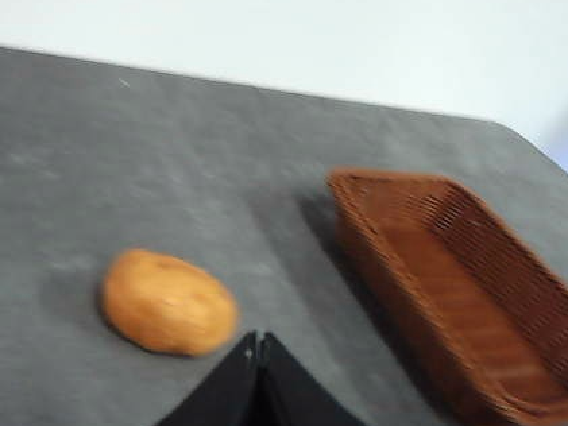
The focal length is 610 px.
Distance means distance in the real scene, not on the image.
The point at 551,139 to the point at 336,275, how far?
Around 33.2 inches.
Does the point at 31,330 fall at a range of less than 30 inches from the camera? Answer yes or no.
yes
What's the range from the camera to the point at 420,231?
It's 26.6 inches away.
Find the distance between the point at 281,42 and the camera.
32.7 inches or so.
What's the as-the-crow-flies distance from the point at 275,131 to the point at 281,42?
About 5.6 inches.
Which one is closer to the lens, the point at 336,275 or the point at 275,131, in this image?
It looks like the point at 336,275 is nearer.
